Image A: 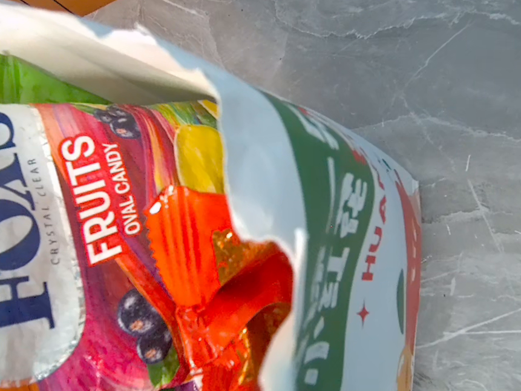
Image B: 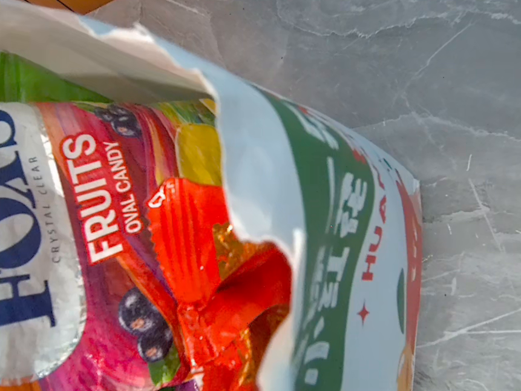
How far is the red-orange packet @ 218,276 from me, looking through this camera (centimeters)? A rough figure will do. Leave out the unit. 11
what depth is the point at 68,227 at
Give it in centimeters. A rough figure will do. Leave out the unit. 14
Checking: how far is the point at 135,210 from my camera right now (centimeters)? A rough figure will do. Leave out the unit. 15
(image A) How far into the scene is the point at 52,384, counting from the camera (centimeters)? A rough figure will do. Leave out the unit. 12
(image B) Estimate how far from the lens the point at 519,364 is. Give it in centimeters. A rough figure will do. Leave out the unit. 25
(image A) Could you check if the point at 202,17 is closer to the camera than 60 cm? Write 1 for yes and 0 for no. 1
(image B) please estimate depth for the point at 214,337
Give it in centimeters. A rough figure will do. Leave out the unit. 11
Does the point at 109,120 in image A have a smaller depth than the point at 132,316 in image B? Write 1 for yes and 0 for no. 0
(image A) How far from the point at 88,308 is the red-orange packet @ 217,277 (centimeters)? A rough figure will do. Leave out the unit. 5
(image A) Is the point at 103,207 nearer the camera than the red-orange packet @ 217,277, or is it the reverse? red-orange packet @ 217,277
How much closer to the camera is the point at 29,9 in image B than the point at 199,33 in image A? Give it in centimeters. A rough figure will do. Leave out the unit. 30
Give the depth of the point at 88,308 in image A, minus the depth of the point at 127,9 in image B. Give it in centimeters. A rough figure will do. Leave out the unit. -38
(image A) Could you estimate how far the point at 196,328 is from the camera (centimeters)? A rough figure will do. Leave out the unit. 11
